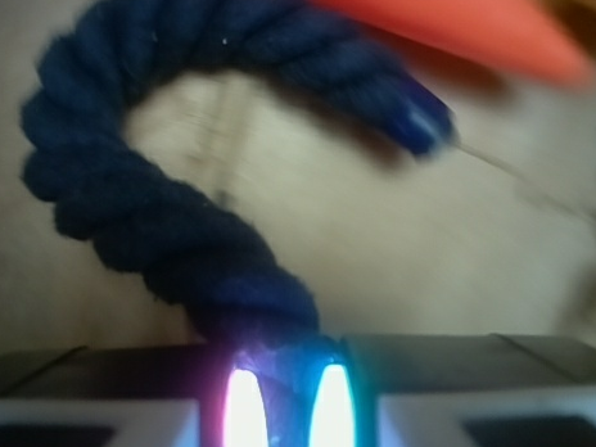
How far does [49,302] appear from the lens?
108 millimetres

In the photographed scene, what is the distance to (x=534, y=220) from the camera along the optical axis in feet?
0.394

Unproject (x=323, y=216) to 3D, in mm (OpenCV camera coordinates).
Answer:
(7, -2, 113)

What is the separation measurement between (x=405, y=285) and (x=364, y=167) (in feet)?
0.112

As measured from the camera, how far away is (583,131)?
119 mm

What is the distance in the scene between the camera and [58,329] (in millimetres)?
109

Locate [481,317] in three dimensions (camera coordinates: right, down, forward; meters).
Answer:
(0.052, 0.027, 0.121)

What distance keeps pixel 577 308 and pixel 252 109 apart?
0.357 ft

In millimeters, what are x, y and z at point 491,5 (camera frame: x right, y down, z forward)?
(40, -45, 87)

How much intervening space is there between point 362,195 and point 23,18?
10.0 centimetres

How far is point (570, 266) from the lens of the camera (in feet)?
0.400

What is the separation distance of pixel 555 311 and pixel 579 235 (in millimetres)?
23

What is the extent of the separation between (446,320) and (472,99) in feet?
0.200

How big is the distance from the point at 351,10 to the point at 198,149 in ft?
0.161

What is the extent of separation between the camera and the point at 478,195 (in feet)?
0.387

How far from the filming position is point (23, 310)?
0.107 meters

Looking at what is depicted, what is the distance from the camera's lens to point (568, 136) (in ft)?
0.389

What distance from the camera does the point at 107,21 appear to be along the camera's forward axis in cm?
9.0
